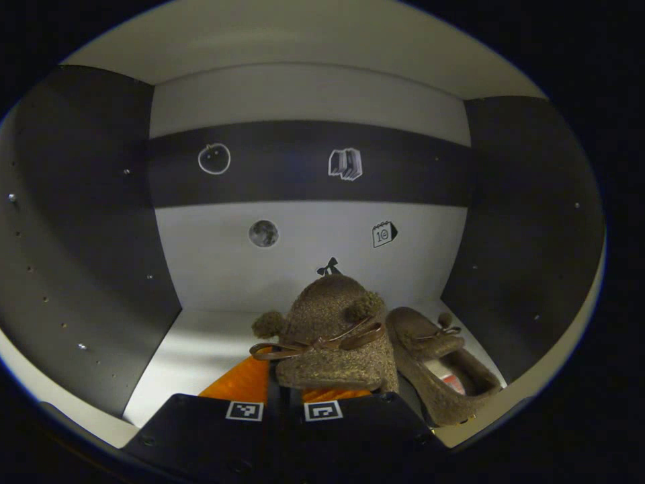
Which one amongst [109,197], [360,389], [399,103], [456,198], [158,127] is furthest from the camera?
[456,198]

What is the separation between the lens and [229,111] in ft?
0.689

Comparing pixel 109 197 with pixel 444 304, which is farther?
pixel 444 304

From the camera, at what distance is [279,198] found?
26.8cm

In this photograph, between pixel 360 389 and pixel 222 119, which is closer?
pixel 360 389

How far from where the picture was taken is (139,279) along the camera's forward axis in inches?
7.88

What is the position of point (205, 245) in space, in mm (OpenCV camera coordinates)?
(-167, 6, 274)

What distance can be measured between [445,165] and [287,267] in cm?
31.4

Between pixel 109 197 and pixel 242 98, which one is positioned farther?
pixel 242 98

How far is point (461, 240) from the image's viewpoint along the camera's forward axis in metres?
0.339

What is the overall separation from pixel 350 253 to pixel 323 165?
14.7 cm

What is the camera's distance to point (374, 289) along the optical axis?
35.2cm

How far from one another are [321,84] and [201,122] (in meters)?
0.171

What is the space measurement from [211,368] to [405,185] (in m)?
0.395

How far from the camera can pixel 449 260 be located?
358 mm

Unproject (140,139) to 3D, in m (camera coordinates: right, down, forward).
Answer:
(-0.231, -0.161, 0.174)

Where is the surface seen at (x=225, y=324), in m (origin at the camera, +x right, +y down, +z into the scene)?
(-0.153, 0.155, 0.300)

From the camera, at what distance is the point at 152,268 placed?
0.233 meters

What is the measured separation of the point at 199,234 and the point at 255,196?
0.103 metres

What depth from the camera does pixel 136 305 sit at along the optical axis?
0.185 metres

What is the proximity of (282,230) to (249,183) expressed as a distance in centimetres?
8.4

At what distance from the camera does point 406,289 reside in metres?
0.365

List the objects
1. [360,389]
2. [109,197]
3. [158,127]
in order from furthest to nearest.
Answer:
[158,127] > [109,197] > [360,389]
